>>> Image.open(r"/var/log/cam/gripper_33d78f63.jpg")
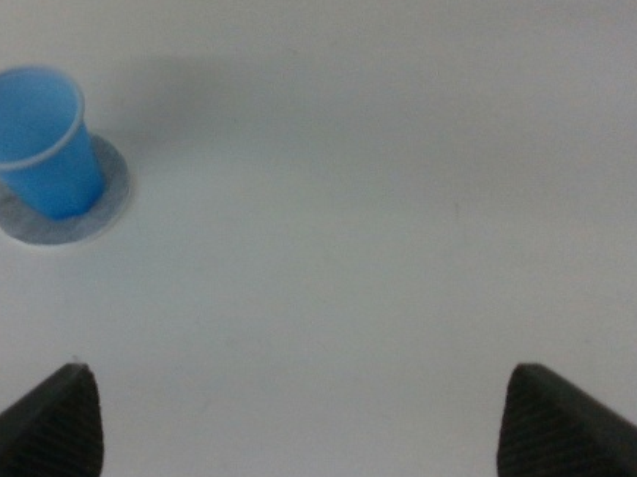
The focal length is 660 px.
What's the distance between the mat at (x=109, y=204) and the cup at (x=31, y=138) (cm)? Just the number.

6.1

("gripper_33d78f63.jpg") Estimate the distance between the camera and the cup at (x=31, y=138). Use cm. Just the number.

38.1

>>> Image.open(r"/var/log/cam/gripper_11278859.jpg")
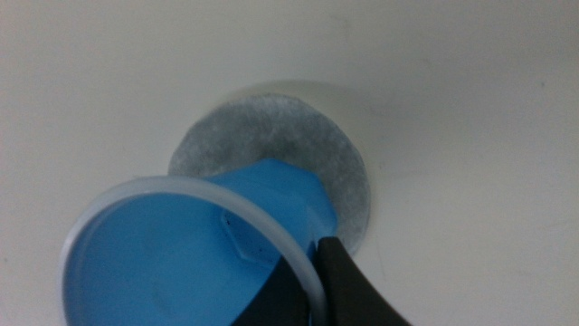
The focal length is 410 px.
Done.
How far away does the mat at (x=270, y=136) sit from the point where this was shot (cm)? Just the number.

17.0

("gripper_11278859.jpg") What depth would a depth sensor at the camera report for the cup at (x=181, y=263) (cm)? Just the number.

15.9

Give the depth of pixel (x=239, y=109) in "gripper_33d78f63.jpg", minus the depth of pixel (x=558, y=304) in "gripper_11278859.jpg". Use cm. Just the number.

28.6

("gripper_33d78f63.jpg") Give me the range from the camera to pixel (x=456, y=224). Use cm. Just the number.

40.7

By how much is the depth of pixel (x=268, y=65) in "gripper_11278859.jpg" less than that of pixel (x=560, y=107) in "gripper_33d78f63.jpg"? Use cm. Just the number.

27.8

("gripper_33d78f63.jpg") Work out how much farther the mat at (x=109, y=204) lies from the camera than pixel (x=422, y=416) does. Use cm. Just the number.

6.2

